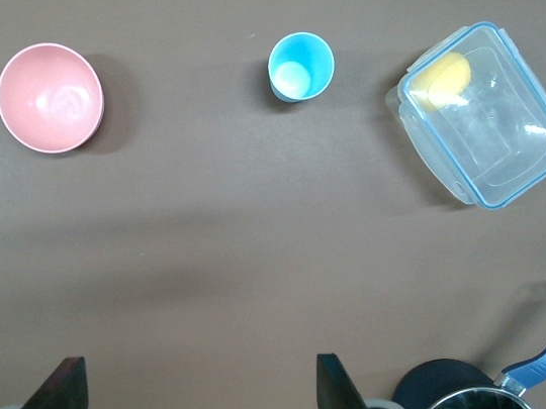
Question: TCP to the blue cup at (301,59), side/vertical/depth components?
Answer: 109 mm to the right / 226 mm up / 373 mm forward

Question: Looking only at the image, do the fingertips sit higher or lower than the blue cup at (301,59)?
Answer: lower

